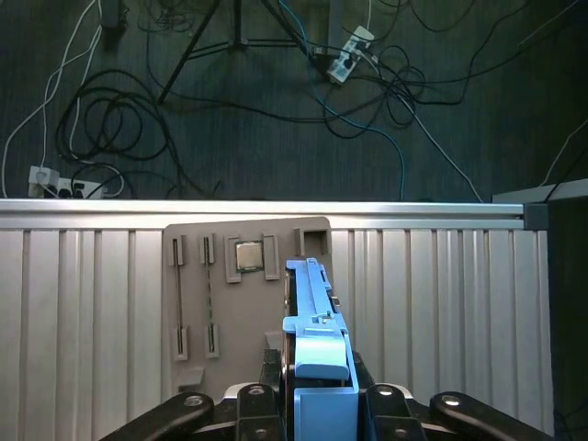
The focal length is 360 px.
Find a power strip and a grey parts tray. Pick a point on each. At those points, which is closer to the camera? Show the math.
Power strip: at (342, 68), depth ≈ 138.2 cm
Grey parts tray: at (223, 266), depth ≈ 44.6 cm
Depths: 44.6 < 138.2
Answer: grey parts tray
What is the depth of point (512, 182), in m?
1.491
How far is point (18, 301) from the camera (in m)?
0.424
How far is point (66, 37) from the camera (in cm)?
125.2
